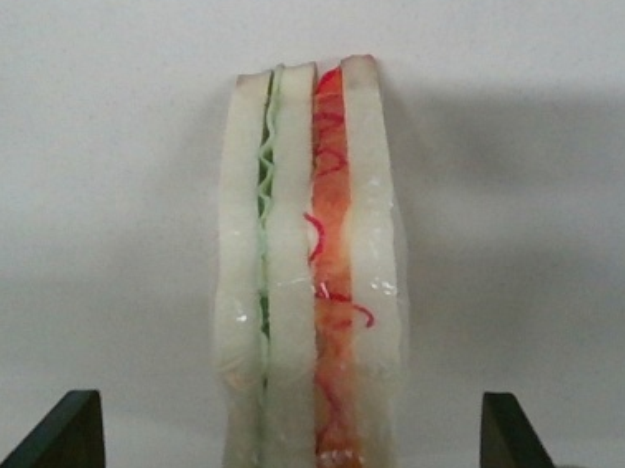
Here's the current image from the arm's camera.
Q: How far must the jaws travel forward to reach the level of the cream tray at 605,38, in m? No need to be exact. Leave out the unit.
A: 0.06
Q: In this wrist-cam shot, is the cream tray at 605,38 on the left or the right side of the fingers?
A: right
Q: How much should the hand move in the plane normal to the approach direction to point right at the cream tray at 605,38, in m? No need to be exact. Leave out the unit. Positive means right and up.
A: (0.10, 0.09)
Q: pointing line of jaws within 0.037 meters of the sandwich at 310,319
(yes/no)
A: yes
